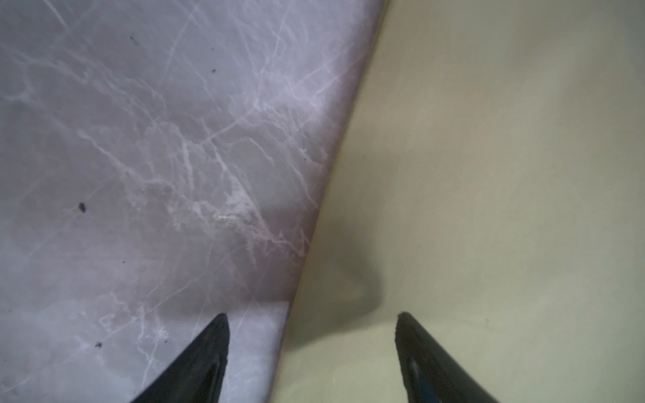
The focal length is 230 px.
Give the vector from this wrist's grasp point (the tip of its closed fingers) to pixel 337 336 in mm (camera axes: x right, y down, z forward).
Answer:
(13, 15, 21)

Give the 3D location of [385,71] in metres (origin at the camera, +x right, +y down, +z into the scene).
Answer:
(0.029, -0.047, 0.091)

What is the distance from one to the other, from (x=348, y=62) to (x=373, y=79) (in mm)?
12

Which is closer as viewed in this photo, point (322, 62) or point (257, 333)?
point (322, 62)

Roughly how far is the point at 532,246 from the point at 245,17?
156mm

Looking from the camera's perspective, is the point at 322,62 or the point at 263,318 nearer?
the point at 322,62

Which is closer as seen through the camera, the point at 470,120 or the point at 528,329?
the point at 470,120

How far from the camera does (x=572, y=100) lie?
9.4 cm

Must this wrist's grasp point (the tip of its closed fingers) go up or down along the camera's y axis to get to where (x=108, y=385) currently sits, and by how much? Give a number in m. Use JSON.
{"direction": "down", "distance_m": 0.039}

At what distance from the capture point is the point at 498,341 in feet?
0.380

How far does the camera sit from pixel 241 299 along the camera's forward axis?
109 millimetres

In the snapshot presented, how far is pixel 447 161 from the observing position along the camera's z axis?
9.8cm

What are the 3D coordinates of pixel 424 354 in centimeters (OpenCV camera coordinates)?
(3.6, 4.8, 7.3)

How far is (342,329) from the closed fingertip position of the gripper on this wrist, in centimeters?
2.7

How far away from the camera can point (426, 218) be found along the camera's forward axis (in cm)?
10.3

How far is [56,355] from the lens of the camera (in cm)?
11.1

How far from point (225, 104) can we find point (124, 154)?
47mm

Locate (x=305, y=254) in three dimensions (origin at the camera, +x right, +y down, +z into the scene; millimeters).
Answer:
(-4, 25, 106)

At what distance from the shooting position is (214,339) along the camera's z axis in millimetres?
79

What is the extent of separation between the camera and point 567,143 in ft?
0.318

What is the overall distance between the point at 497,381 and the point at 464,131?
0.126 metres

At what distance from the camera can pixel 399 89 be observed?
0.302 ft

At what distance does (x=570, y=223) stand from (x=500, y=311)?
0.164 feet

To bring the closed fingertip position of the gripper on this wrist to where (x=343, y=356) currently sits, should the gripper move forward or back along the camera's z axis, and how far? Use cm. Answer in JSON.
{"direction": "forward", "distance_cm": 2.3}

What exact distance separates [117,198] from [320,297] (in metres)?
0.100
